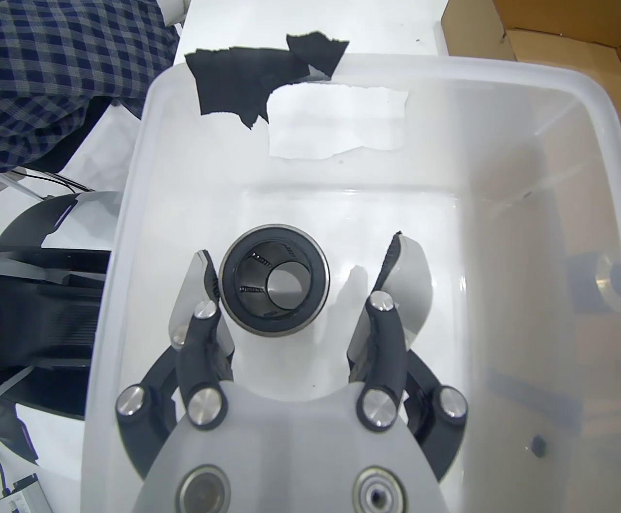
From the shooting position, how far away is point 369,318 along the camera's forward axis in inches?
3.22

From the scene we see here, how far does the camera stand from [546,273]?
102 mm

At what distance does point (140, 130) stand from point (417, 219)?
0.577 ft

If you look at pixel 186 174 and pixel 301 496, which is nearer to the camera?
pixel 301 496

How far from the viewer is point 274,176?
17.5 centimetres

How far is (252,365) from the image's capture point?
6.38 inches

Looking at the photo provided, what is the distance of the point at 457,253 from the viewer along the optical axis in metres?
0.166

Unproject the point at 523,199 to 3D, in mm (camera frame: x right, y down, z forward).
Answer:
(117, -26, 117)

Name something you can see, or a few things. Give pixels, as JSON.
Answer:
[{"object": "black cylindrical bearing", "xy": [273, 285]}, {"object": "clear plastic bin", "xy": [486, 203]}]

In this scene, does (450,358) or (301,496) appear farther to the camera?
(450,358)

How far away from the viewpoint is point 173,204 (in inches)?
4.52

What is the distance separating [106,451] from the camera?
0.246 ft

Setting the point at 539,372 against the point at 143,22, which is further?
the point at 143,22

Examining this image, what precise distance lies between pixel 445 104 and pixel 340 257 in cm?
10.9

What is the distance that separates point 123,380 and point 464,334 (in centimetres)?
19.1

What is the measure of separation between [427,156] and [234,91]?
0.371ft

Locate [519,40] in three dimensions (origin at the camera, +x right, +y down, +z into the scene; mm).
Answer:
(207, -202, 196)

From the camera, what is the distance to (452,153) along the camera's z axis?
135 mm
